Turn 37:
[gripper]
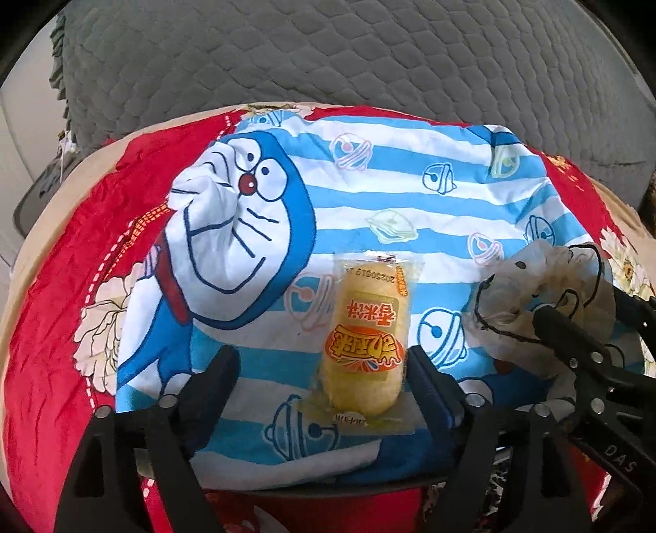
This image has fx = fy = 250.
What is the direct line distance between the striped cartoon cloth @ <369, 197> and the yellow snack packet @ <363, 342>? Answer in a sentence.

From the striped cartoon cloth @ <369, 197> to the yellow snack packet @ <363, 342> it is 13.2 cm.

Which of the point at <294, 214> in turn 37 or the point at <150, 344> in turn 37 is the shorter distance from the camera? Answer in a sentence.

Of the point at <294, 214> in turn 37 and the point at <150, 344> in turn 37, the one in front from the camera's view is the point at <150, 344> in turn 37.

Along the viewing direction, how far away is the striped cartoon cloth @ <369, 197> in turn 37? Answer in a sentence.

The image puts the striped cartoon cloth @ <369, 197> in turn 37 at a depth of 19.9 cm.

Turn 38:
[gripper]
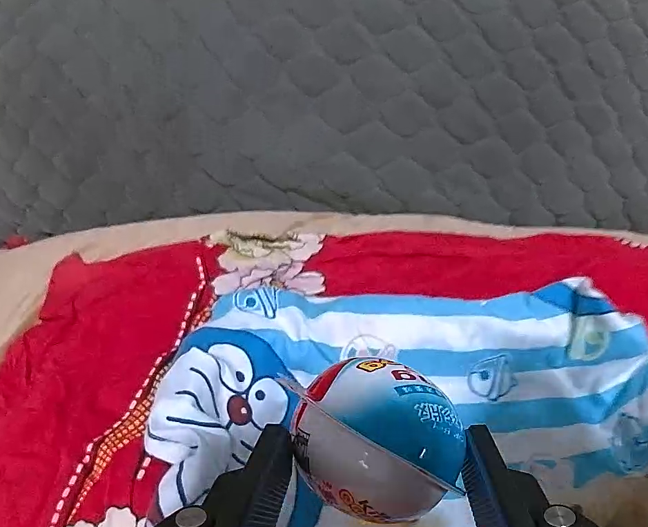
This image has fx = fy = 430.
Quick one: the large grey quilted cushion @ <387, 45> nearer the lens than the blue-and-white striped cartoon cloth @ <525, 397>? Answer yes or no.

No

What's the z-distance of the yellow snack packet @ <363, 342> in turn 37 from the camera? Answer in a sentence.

The yellow snack packet @ <363, 342> in turn 37 is at a depth of 11.2 cm.

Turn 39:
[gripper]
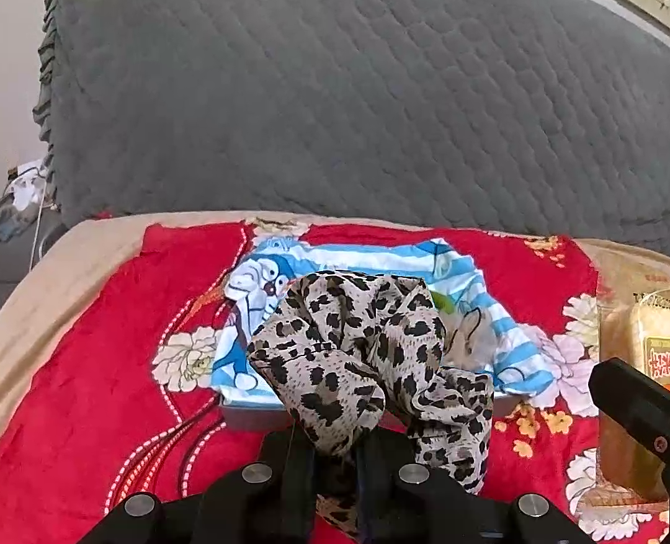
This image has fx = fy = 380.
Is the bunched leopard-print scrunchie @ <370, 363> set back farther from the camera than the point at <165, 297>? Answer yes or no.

No

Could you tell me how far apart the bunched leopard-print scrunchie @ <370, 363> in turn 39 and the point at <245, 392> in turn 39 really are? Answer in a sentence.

The bunched leopard-print scrunchie @ <370, 363> in turn 39 and the point at <245, 392> in turn 39 are 25.6 cm apart.

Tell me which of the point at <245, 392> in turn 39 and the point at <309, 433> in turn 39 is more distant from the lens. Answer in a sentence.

Between the point at <245, 392> in turn 39 and the point at <309, 433> in turn 39, the object deeper in the scene is the point at <245, 392> in turn 39.

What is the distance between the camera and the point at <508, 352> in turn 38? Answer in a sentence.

The image puts the point at <508, 352> in turn 38 at a depth of 26.2 cm.

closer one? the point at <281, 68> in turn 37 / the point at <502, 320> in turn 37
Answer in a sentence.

Measured from the camera, the closer of the point at <281, 68> in turn 37 and the point at <502, 320> in turn 37 is the point at <502, 320> in turn 37.

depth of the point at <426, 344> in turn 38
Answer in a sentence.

The scene depth at the point at <426, 344> in turn 38 is 26.2 cm.

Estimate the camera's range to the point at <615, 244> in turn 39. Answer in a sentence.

The estimated depth of the point at <615, 244> in turn 39 from the camera is 76.3 cm.

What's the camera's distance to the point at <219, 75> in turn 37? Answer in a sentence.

The z-distance from the camera to the point at <219, 75> in turn 37 is 29.6 cm.

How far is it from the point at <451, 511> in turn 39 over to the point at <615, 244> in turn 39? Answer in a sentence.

From the point at <451, 511> in turn 39 to the point at <615, 244> in turn 39 it is 97.8 cm.

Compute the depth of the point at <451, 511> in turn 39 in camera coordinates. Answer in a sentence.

From where the picture was taken, the point at <451, 511> in turn 39 is about 6.3 cm away.

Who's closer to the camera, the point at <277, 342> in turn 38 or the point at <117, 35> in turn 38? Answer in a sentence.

Between the point at <277, 342> in turn 38 and the point at <117, 35> in turn 38, the one that comes first in depth is the point at <277, 342> in turn 38.

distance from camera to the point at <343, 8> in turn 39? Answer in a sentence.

The distance from the camera to the point at <343, 8> in turn 39 comes out to 58.6 cm.

